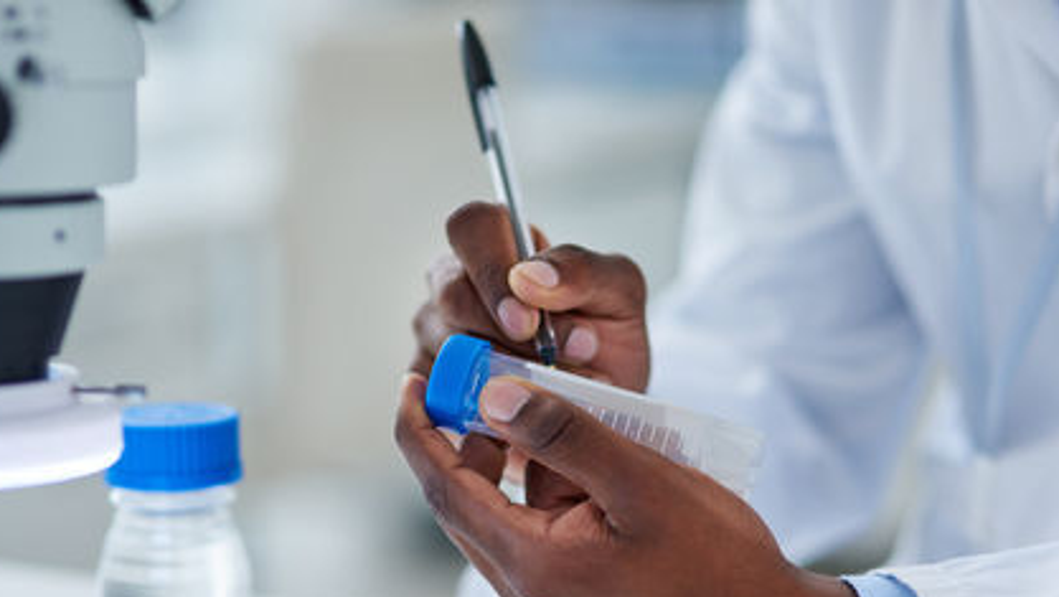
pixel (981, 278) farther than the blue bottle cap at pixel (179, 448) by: 209 mm
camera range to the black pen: 857 mm
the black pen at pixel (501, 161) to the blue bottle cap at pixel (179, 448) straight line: 162 mm
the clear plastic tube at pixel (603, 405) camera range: 791 mm
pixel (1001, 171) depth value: 992 mm
